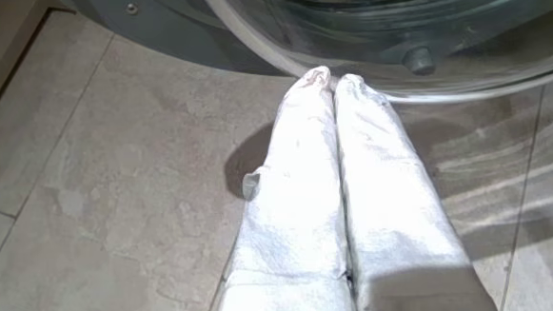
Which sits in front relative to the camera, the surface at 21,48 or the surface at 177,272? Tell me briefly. That would be the surface at 177,272.
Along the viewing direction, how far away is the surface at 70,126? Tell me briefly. The depth is 0.950 metres.
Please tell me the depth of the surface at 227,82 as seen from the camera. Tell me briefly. Looks like 0.932 metres.
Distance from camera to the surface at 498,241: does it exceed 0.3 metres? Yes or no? yes
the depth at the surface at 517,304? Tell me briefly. Depth: 0.719 metres.
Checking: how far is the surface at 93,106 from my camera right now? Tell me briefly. Roughly 0.957 metres.
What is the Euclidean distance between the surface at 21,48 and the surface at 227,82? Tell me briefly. Around 0.361 metres.
